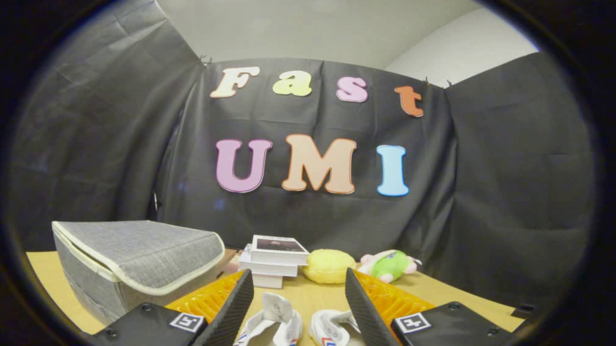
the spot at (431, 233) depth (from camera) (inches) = 38.0
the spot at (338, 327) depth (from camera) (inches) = 8.7
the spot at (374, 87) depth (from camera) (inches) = 47.0
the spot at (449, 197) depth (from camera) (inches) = 40.4
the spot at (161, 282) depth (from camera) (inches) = 6.4
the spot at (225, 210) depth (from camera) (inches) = 38.7
